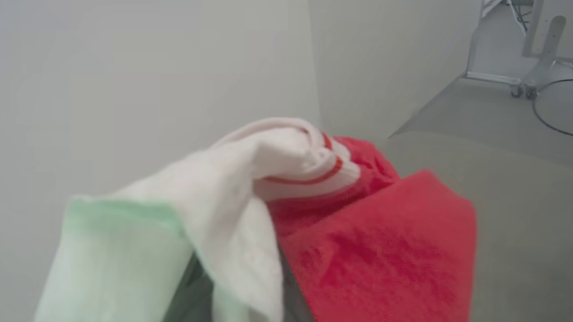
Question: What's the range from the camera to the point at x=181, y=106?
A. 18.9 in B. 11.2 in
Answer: A

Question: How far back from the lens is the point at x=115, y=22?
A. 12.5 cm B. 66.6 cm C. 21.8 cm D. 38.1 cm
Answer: D

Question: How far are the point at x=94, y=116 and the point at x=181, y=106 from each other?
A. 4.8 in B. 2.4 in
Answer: A

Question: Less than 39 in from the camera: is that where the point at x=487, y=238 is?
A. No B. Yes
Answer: B

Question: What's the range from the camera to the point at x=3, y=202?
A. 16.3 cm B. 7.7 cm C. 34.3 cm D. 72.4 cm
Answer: C

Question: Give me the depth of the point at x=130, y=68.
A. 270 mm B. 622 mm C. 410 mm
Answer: C

